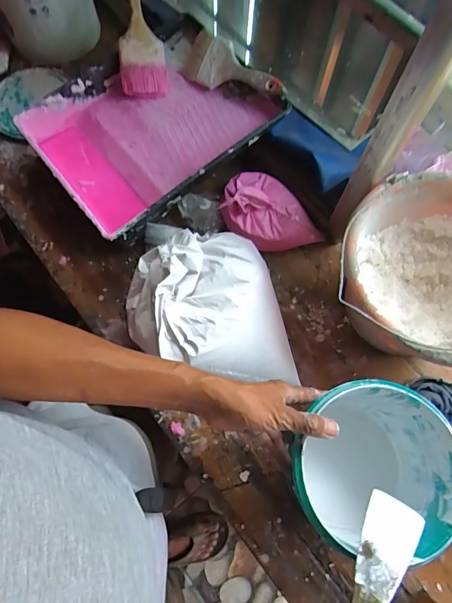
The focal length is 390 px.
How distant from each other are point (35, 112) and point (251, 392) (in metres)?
0.588

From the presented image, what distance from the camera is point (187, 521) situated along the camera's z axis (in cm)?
115.0

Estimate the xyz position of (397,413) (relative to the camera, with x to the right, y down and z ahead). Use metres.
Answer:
(0.202, 0.132, 0.464)

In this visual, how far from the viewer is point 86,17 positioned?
763 millimetres

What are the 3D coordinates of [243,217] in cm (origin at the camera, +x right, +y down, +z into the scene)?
(2.7, -13.4, 63.1)

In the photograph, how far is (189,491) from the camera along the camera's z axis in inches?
47.38

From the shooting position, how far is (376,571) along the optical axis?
34.6cm

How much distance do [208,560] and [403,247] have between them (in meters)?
1.043

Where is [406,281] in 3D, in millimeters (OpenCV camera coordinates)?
(276, -30, 601)

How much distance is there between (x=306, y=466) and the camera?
62.9 centimetres

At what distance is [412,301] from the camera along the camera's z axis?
1.915ft

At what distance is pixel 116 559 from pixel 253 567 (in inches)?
41.04

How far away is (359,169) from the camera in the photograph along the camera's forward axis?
488mm

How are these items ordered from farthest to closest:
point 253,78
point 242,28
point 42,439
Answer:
point 242,28 > point 253,78 > point 42,439

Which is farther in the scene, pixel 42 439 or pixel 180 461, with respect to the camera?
pixel 180 461

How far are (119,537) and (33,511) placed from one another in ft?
0.266

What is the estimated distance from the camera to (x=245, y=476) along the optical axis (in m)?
0.526

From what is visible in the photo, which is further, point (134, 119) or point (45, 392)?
point (134, 119)

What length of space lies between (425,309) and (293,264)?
207mm

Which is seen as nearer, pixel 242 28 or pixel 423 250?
pixel 423 250

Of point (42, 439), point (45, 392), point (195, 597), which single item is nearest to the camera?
point (42, 439)

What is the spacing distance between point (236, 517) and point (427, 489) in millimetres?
234

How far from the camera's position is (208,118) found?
0.671 meters
